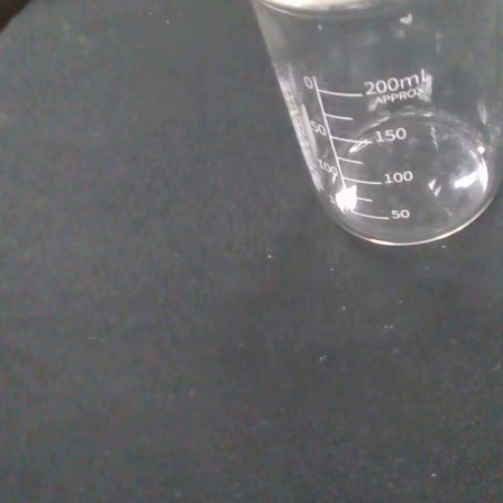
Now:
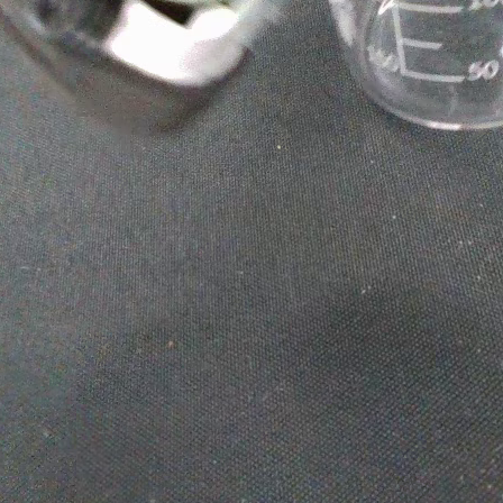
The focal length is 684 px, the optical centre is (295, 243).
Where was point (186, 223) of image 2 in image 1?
[205, 310]
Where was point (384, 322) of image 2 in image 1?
[333, 380]
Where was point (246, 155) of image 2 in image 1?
[247, 262]
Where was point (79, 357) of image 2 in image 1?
[130, 401]
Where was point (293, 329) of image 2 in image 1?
[273, 384]
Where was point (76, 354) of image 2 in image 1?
[129, 399]
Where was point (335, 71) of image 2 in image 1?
[310, 204]
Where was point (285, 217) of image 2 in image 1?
[272, 307]
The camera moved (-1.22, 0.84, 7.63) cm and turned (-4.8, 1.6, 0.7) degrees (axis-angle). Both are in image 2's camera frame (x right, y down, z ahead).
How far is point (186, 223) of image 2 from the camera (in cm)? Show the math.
Same point in image 1: (205, 310)
Lens distortion: small
With the camera's turn undone = (205, 310) rotated by (4.8, -1.6, -0.7) degrees = (186, 254)
Shift in y = 254 - 223 = 31 px
Pixels from centre = 254 - 243 = 11 px
Depth = (focal length * move down - pixels from centre * move ahead) / shift = (684 * 0.84 - 11 * 7.63) / 31 = (574.56 - 83.93) / 31 = 490.63 / 31 = 15.8 cm
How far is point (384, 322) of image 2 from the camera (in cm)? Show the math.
Same point in image 1: (333, 380)
Lens distortion: small
With the camera's turn undone = (333, 380) rotated by (4.8, -1.6, -0.7) degrees = (315, 321)
Shift in x = 315 - 384 = -69 px
Pixels from centre = 315 - 295 = 20 px
Depth = (focal length * move right - pixels from centre * move ahead) / shift = (684 * (-1.22) - 20 * 7.63) / (-69) = (-834.48 - 152.6) / (-69) = -987.08 / (-69) = 14.3 cm
